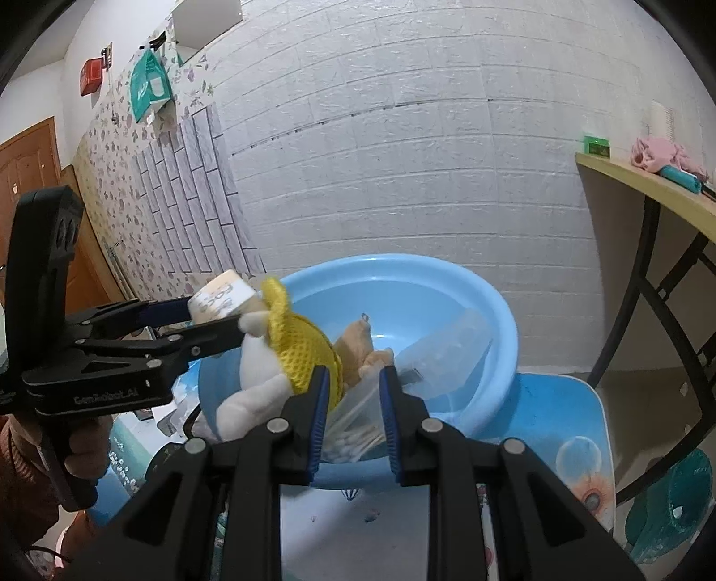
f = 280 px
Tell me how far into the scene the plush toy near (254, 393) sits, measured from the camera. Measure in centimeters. 11.0 cm
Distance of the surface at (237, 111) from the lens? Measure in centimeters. 56.6 cm
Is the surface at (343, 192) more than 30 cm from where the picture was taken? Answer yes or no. Yes
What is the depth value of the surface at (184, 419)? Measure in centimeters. 22.4 cm
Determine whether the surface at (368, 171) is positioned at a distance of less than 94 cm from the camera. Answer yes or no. Yes
